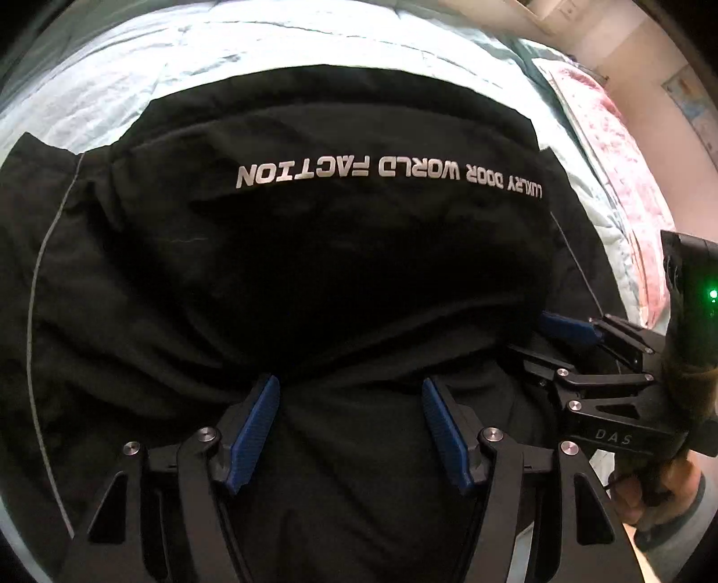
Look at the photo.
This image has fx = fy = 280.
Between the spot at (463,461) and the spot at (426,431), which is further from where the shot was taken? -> the spot at (426,431)
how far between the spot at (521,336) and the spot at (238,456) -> 0.16 metres
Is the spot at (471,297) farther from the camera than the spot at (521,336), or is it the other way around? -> the spot at (521,336)
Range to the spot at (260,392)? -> 0.10 metres
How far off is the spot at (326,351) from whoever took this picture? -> 0.12 metres
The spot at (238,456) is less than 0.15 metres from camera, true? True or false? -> true
